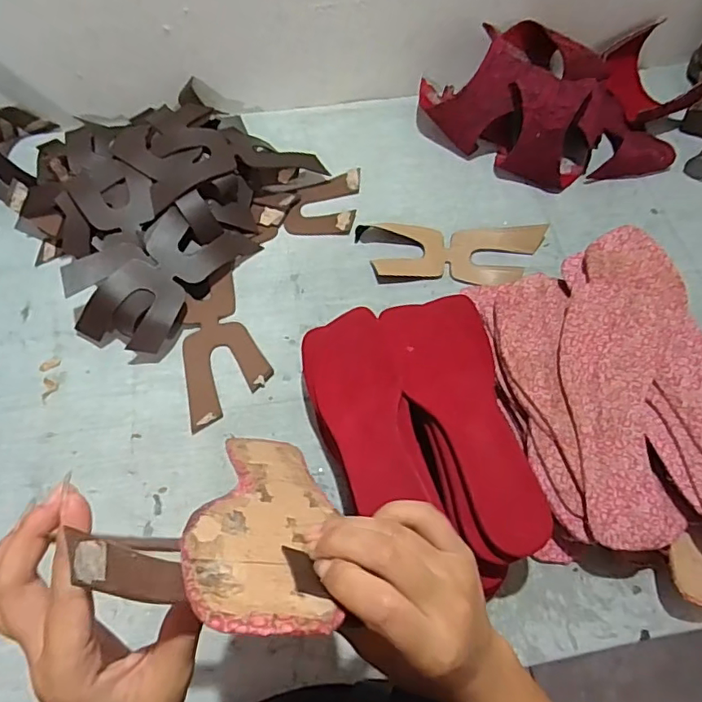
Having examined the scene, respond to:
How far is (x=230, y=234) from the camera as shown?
599mm

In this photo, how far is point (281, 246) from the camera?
2.029ft

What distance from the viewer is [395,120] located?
70.8 centimetres

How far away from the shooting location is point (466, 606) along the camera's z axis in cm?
23.2

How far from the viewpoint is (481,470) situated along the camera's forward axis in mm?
437

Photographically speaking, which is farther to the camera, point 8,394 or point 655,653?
point 655,653

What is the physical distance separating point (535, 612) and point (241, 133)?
58.9 centimetres

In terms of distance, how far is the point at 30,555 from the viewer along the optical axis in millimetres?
213

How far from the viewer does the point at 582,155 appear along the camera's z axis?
66.5 cm

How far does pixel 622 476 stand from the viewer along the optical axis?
45.0cm

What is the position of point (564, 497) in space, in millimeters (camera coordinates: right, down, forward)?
(185, 127, 461)

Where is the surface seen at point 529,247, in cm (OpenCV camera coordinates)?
(20.7, -11.9, 61.9)

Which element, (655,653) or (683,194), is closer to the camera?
(683,194)

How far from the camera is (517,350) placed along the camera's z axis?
1.676ft

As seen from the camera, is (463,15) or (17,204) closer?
(17,204)

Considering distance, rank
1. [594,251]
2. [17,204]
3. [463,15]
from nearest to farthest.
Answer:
[594,251], [17,204], [463,15]

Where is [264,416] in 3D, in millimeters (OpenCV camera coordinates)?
(-86, 65, 530)

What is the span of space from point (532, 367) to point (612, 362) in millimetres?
69

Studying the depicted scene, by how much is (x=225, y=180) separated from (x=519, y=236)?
33.8cm

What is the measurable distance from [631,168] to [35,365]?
0.713m

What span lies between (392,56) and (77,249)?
0.443 meters

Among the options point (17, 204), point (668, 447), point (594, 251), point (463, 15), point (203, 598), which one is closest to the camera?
point (203, 598)

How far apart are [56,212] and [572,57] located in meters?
0.635
